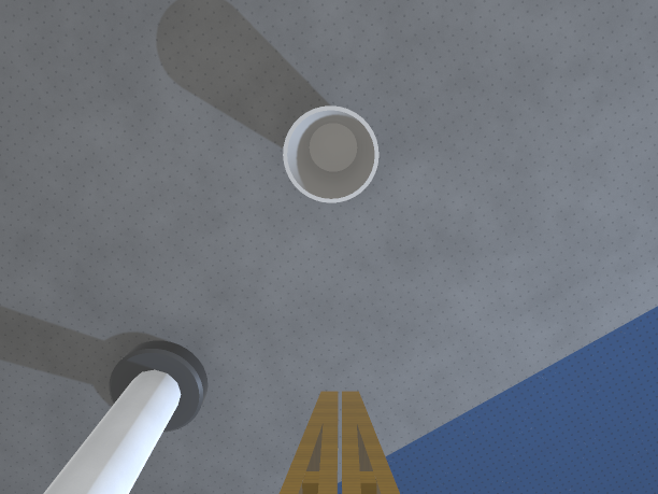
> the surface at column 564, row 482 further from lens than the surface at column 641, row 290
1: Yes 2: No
1: Yes
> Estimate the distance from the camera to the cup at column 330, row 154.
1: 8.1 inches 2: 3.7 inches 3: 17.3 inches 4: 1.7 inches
3: 17.3 inches
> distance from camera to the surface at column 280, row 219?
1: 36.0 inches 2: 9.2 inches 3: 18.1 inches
3: 18.1 inches
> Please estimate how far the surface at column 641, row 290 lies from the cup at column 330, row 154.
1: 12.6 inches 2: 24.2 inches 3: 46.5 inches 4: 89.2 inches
1: 12.6 inches
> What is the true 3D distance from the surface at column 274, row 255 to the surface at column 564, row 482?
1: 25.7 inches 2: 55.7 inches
2: 55.7 inches
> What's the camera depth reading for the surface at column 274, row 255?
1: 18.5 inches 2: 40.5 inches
1: 18.5 inches
